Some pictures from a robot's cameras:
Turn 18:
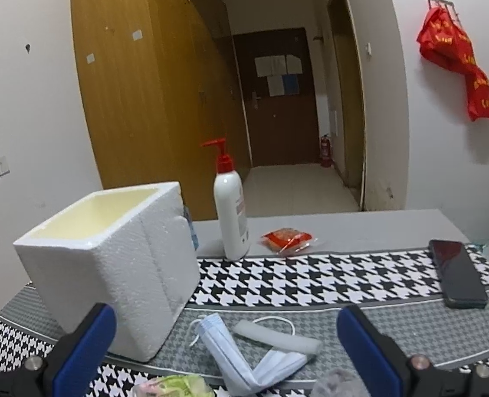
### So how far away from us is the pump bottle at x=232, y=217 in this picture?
16.4 inches.

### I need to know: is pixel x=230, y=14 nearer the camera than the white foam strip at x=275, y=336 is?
No.

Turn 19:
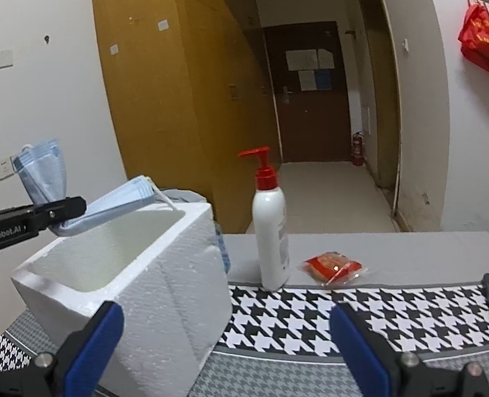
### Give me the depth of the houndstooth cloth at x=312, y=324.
11.7 inches.

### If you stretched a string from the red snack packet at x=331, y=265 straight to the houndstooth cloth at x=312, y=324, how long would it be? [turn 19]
4.0 inches.

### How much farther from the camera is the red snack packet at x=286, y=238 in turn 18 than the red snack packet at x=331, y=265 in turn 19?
3.0 inches.

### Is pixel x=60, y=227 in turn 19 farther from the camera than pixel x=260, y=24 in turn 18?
No.

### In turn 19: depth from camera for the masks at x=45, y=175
7.0 inches.

